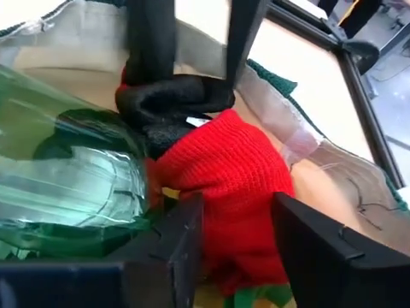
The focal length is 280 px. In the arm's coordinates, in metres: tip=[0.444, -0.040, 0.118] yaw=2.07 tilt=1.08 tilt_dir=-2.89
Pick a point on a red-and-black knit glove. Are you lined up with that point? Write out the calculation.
Red-and-black knit glove: at (230, 183)
Spot straight below the gripper: (237, 203)
Offset right in the picture ≈ -0.007 m
Offset up in the picture ≈ 0.002 m
Picture right, in the arm's axes = (cos(yaw), sin(yaw)) = (cos(2.07), sin(2.07)) = (-0.479, 0.878)
Picture up, in the arm's axes = (-sin(yaw), cos(yaw)) = (-0.878, -0.479)
Move = offset right × picture right + offset up × picture up = -0.007 × (-0.479, 0.878) + 0.002 × (-0.878, -0.479) = (0.002, -0.007) m
New position = tip + move = (0.444, -0.040) + (0.002, -0.007) = (0.446, -0.047) m
Length of the move = √(0.002² + (-0.007)²) = 0.007 m
Lined up (within 0.02 m)? 0.007 < 0.02, so yes
